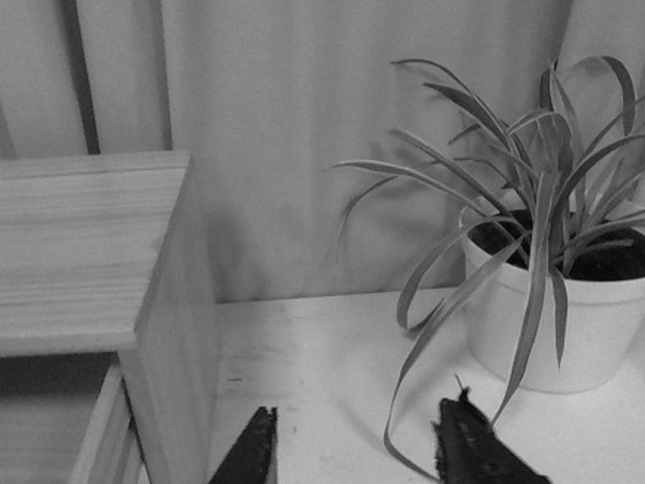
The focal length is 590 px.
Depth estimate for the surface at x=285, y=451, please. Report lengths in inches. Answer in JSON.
{"estimate_in": 18.5}
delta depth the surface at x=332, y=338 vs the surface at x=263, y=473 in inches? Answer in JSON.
{"estimate_in": 20.6}
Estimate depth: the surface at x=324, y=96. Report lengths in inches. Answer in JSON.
{"estimate_in": 21.3}
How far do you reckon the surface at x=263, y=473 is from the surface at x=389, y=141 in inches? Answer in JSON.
{"estimate_in": 20.3}
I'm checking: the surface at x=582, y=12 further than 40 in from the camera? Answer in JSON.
{"estimate": false}
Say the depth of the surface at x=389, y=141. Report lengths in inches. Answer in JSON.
{"estimate_in": 22.5}
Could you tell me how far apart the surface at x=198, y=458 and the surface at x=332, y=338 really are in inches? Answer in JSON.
{"estimate_in": 8.9}
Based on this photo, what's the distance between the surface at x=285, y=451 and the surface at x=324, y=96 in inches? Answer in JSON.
{"estimate_in": 12.4}
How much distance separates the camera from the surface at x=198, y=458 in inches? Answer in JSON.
{"estimate_in": 15.9}
